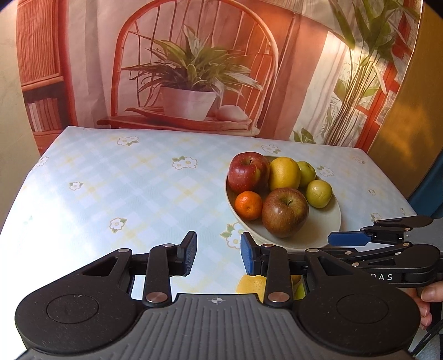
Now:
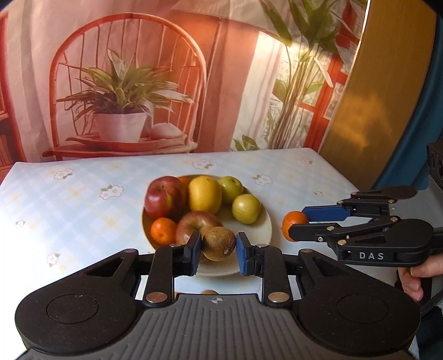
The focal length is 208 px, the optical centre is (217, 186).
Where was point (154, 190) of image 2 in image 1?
[241, 164]
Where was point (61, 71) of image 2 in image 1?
[130, 40]
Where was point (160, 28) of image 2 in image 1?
[238, 13]
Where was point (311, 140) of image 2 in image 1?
[362, 142]
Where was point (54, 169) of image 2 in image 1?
[116, 135]
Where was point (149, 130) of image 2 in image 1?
[216, 111]
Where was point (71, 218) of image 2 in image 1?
[139, 184]
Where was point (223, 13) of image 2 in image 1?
[297, 9]
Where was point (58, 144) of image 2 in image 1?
[115, 114]
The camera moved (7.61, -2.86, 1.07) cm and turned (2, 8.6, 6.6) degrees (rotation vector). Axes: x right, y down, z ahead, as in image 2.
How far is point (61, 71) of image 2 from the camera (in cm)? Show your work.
Same point in image 1: (130, 40)
Lens distortion: too large to triangulate
Estimated depth ~ 32.2 cm
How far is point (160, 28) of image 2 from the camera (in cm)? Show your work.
Same point in image 1: (238, 13)
Lens distortion: too large to triangulate
Estimated depth ~ 34.5 cm
